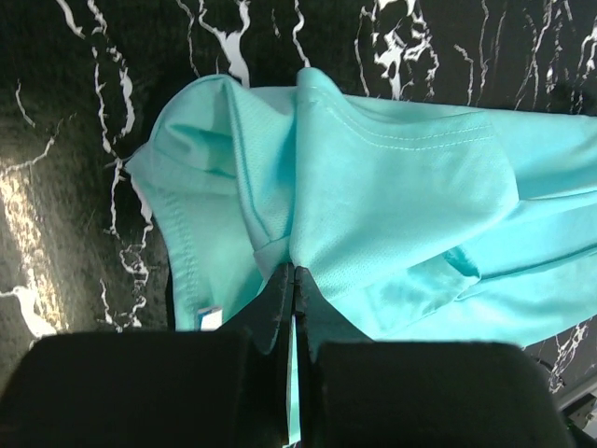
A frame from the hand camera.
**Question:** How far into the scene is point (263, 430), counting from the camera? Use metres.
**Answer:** 0.060

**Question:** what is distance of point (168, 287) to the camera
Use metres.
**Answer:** 0.195

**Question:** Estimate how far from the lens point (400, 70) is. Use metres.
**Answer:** 0.221

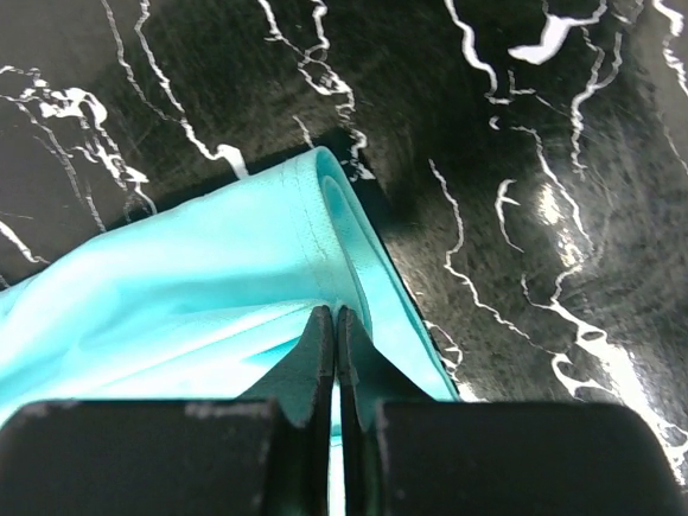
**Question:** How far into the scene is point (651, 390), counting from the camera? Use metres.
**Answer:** 0.180

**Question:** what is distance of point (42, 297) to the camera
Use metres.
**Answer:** 0.212

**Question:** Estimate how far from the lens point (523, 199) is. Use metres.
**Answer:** 0.154

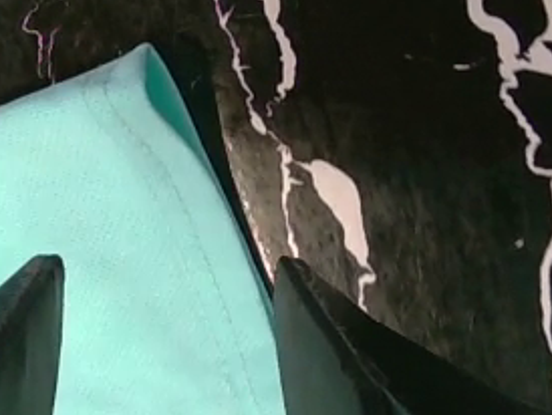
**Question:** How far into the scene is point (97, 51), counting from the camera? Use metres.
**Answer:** 0.181

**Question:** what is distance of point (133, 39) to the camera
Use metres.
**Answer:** 0.177

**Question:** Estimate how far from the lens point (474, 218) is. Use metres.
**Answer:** 0.171

